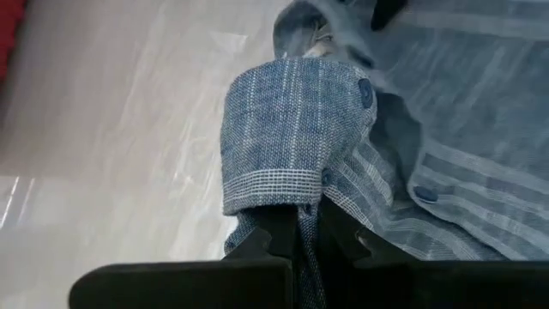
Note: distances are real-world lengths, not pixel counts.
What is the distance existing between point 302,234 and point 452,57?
0.206 m

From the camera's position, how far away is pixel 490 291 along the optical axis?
0.035 meters

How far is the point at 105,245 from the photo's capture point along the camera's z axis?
246 millimetres

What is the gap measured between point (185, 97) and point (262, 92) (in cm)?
17.2

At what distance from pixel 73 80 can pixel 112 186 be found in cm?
11.9

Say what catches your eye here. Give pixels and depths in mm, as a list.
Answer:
- buttoned cuff (296,202): 86 mm

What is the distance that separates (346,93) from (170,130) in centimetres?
19.0

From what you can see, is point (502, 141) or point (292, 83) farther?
point (502, 141)

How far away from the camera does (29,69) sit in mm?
285

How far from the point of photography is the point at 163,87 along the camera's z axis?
0.257 metres

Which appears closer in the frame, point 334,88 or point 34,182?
point 334,88

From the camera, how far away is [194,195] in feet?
0.780

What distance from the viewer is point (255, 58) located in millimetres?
245

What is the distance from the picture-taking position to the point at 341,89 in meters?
0.104

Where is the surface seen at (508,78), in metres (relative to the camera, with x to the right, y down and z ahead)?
(0.169, -0.058, 0.201)

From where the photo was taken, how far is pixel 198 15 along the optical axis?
26.1cm

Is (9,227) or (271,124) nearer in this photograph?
(271,124)

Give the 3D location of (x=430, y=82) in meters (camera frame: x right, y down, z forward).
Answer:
(0.120, -0.058, 0.215)
